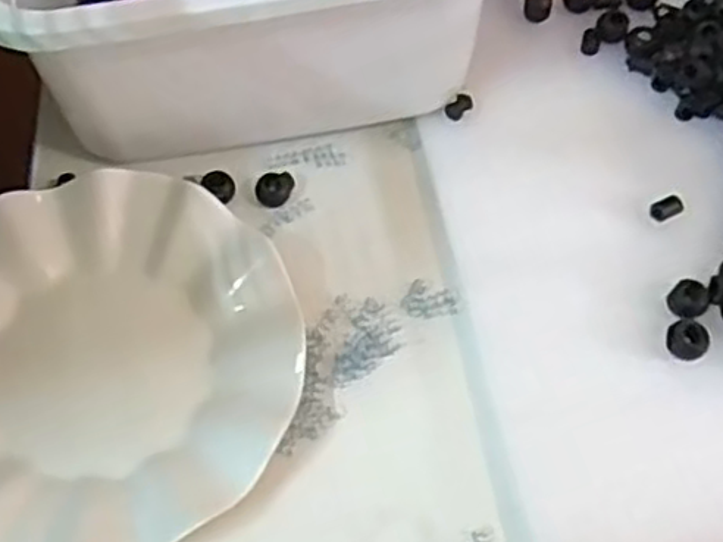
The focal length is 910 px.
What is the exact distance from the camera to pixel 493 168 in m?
0.471

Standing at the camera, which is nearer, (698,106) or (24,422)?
(24,422)

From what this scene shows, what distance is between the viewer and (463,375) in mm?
416

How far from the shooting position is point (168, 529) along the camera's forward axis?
0.356 metres

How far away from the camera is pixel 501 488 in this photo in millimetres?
390

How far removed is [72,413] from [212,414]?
63 millimetres

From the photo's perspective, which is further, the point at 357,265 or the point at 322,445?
the point at 357,265

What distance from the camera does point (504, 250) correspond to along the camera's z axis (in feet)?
1.471

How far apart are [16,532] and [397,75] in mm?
283

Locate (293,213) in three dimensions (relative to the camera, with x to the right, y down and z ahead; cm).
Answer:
(-3.5, -2.9, 45.8)

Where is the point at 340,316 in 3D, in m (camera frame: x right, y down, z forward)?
(-0.010, 0.021, 0.428)

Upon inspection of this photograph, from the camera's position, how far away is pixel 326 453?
0.395 metres

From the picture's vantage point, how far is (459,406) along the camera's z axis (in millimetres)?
410

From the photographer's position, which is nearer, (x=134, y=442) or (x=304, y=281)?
(x=134, y=442)

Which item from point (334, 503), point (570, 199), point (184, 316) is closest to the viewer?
point (334, 503)

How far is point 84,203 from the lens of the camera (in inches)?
17.10

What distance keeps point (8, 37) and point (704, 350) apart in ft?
1.064

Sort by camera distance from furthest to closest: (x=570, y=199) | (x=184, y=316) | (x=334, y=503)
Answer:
1. (x=570, y=199)
2. (x=184, y=316)
3. (x=334, y=503)

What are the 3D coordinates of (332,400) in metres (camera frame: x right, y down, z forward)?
(-0.013, 0.058, 0.407)

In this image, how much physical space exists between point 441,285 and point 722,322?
12.4 centimetres

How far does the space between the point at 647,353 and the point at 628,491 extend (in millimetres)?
63

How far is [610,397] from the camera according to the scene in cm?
40.6

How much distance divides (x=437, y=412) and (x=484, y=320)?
0.162 ft
